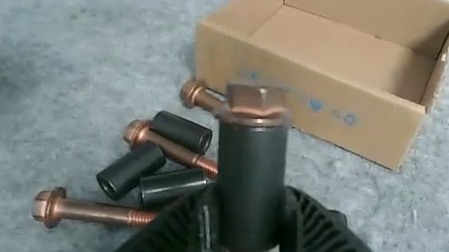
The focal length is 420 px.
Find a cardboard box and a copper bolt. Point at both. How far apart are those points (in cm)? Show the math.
Cardboard box: at (354, 43), depth ≈ 36.3 cm
Copper bolt: at (193, 92), depth ≈ 28.1 cm
Gap in the image plane ≈ 13.1 cm
Depth gap = 36.3 − 28.1 = 8.2 cm
Total distance = √(gap in the image plane² + depth gap²) = √(13.1² + 8.2²) = 15.5 cm
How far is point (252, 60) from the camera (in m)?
0.26
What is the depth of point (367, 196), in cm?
25.0
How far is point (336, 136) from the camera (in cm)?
26.7
